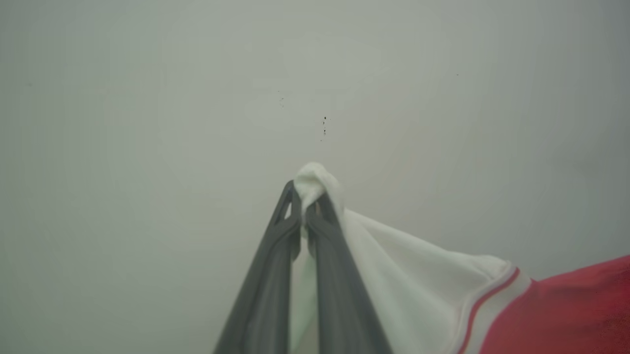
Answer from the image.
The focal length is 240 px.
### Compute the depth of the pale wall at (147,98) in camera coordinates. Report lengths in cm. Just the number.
48.4

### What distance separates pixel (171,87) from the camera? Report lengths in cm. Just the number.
48.9

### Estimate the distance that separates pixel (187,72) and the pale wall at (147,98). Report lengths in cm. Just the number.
9.7

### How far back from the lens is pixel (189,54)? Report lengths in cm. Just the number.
49.5

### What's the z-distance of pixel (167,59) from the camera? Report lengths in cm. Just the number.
48.4

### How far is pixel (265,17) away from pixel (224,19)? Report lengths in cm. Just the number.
8.7

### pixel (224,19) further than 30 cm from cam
Yes.

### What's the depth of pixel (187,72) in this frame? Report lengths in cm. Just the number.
49.6

